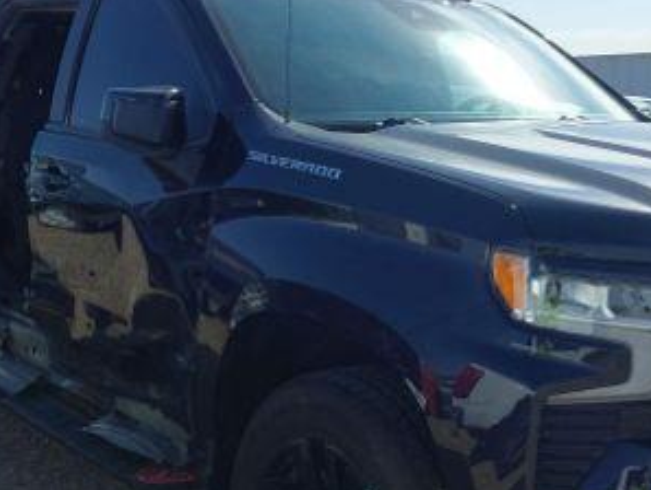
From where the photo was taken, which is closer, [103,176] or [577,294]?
[577,294]

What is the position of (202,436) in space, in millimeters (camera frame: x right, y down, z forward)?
(-358, 557, 3339)

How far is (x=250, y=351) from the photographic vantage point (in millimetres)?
3128

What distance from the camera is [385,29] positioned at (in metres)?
3.95

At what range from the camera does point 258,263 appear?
118 inches

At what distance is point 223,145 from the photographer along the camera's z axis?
3.25 meters

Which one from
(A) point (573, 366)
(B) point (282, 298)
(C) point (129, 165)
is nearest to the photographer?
(A) point (573, 366)

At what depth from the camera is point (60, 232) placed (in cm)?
407

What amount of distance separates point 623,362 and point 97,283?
2.04m

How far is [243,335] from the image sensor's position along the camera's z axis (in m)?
3.09

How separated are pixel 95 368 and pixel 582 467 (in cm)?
207

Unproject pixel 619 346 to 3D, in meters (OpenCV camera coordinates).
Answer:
(0.60, 0.21, 2.32)

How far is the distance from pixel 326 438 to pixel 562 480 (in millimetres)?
641

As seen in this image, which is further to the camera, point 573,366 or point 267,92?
point 267,92

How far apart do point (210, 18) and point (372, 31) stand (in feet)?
2.02

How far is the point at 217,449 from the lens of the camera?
329 centimetres

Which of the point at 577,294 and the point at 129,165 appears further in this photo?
the point at 129,165

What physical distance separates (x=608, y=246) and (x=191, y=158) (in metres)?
1.41

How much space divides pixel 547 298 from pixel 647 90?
3393 centimetres

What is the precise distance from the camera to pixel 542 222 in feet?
7.87

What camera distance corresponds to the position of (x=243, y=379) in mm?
3225

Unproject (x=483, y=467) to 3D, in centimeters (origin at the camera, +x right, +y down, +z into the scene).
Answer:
(34, 47, 239)

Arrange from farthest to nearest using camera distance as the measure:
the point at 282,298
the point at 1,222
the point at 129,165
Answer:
the point at 1,222 → the point at 129,165 → the point at 282,298
